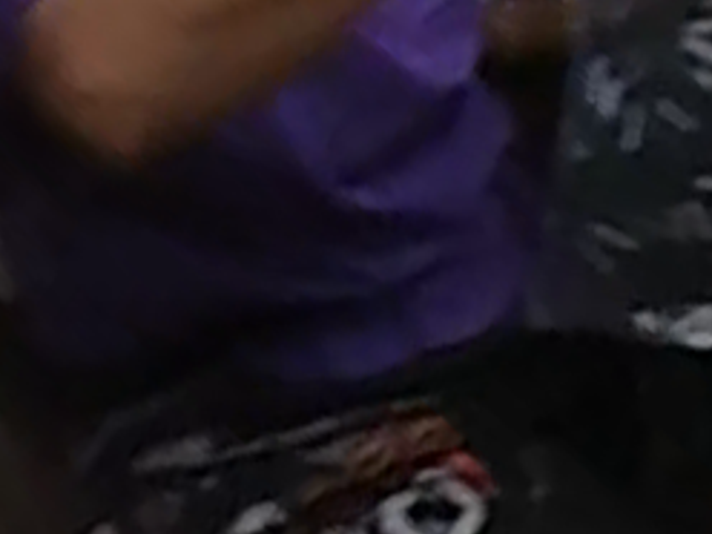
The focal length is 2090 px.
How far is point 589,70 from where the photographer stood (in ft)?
3.330

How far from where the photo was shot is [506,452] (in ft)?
3.959

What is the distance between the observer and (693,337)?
40.68 inches

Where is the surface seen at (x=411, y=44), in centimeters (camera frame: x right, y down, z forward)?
(3.1, -12.3, 115.3)

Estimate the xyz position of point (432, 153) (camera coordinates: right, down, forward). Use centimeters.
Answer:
(4.3, -6.5, 119.4)

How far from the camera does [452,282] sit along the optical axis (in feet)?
4.048

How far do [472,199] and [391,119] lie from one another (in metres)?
0.093

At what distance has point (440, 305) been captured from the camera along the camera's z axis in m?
1.231

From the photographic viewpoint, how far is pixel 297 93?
42.65 inches

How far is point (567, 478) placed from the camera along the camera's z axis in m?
1.212

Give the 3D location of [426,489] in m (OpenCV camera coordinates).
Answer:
(0.039, 0.124, 1.166)

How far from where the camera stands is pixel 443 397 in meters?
1.216

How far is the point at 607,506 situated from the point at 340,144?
273mm

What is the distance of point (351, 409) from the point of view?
1221mm
